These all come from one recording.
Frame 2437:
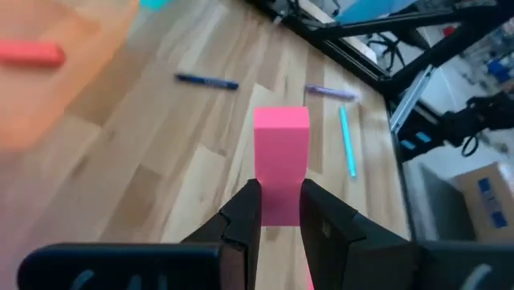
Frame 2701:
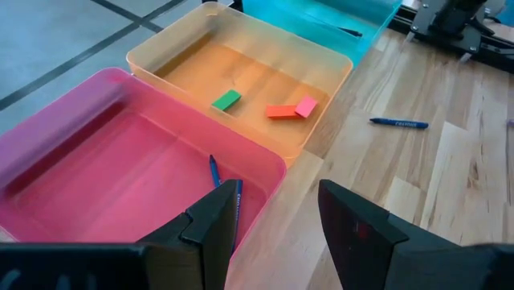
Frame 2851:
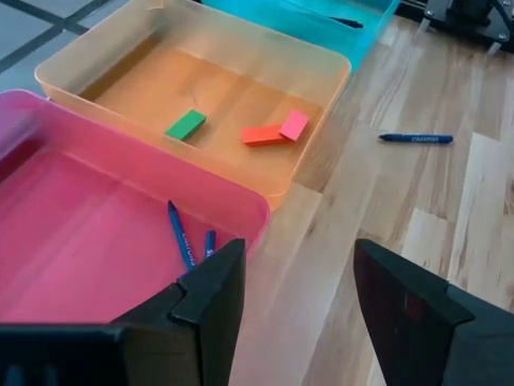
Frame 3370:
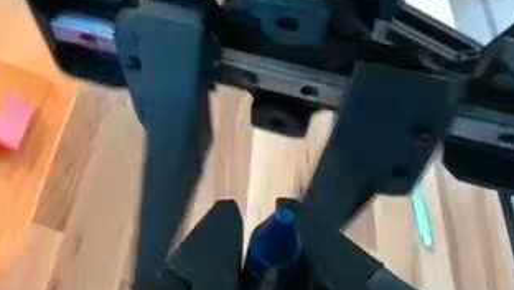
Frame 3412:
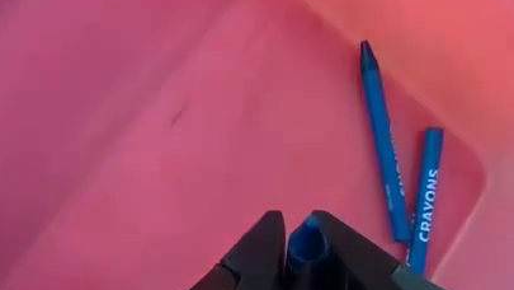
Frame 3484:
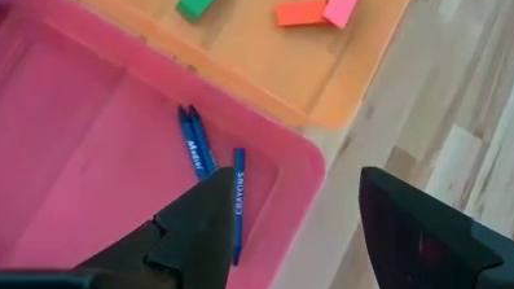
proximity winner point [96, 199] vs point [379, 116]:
point [96, 199]
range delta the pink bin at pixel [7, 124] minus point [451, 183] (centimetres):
-7.7
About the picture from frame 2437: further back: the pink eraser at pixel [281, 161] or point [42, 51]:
point [42, 51]
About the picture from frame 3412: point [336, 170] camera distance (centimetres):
17.7
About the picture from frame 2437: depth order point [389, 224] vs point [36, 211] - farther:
point [389, 224]
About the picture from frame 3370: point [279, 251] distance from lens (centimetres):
9.2
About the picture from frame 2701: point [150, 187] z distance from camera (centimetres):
30.1
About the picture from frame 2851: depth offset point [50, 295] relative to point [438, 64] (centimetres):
-19.1
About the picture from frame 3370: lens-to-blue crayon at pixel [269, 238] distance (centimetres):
9.4
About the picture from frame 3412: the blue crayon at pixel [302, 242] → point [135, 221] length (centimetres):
8.8
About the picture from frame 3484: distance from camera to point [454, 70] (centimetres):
38.0
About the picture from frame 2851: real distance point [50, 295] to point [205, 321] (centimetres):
26.9
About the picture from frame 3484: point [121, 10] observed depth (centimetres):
26.4
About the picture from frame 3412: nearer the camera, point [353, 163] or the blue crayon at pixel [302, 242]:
blue crayon at pixel [302, 242]
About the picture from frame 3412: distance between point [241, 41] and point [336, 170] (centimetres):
6.8
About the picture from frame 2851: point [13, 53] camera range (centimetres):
167.4
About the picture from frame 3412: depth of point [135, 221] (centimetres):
15.9
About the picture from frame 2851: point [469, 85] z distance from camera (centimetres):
44.6
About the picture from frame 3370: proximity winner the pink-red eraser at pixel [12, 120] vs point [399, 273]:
pink-red eraser at pixel [12, 120]
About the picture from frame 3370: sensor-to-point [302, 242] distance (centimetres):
8.7
